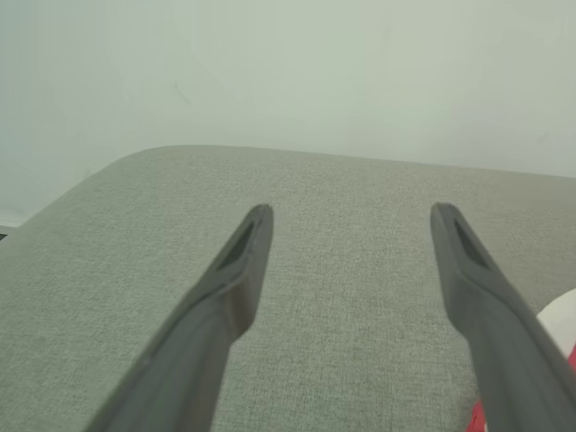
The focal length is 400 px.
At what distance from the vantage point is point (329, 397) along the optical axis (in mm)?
212

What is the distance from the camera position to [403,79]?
1.892 ft

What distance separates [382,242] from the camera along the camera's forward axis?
0.313 metres

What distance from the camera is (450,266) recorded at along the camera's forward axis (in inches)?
3.46

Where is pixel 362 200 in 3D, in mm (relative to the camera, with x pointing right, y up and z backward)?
(73, 15, -373)

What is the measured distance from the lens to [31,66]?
693 millimetres

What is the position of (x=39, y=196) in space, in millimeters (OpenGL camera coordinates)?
(-473, 39, -820)

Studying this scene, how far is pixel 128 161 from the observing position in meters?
0.496

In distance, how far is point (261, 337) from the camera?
9.63 inches

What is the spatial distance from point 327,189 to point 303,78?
0.285 m

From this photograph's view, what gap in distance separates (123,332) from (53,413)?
5.4 cm

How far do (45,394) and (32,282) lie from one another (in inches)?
4.25

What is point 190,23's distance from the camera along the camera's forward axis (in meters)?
0.606

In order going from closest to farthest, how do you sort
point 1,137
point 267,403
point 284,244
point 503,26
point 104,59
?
point 267,403
point 284,244
point 503,26
point 104,59
point 1,137

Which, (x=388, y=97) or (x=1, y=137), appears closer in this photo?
(x=388, y=97)

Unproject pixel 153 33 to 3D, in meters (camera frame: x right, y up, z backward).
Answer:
(-0.204, 0.280, -0.625)

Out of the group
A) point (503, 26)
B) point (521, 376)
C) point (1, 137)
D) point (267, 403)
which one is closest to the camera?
point (521, 376)

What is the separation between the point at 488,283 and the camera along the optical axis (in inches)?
3.03

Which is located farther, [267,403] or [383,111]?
[383,111]

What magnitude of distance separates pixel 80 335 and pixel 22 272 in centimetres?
9.8

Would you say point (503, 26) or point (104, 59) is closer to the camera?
point (503, 26)

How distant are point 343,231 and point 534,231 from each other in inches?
6.65

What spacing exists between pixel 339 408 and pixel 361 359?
0.103ft
